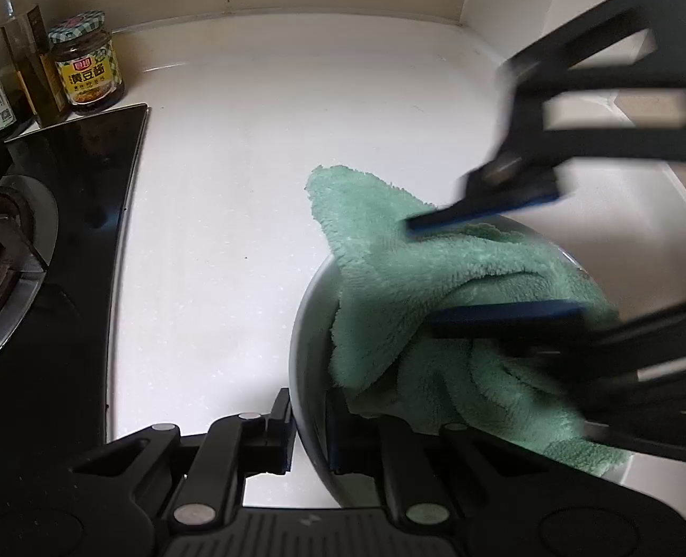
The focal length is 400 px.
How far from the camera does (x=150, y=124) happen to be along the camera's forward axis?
12.20 inches

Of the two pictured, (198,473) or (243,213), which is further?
(243,213)

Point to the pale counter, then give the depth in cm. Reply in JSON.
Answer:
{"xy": [218, 215], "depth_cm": 25.6}

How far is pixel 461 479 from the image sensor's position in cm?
7.3

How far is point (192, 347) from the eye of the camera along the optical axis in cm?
20.2

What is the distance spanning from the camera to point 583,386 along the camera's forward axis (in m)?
0.101

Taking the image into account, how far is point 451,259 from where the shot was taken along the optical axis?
0.423ft

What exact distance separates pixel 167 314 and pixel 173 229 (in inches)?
2.56

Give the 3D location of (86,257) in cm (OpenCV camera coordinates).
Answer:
(-16.7, -1.7, 22.1)

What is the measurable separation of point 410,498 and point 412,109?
14.32 inches

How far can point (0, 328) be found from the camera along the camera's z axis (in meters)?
0.178

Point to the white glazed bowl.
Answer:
(308, 332)

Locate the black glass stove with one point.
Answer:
(48,257)

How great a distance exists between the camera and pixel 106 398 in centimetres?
17.8

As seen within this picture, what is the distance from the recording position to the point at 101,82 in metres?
0.299

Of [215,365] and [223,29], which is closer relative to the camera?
[215,365]

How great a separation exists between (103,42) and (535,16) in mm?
409

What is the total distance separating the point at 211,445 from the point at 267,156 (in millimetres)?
254

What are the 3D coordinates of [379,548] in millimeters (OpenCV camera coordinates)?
(6, 40, 49)

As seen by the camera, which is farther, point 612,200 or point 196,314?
point 612,200
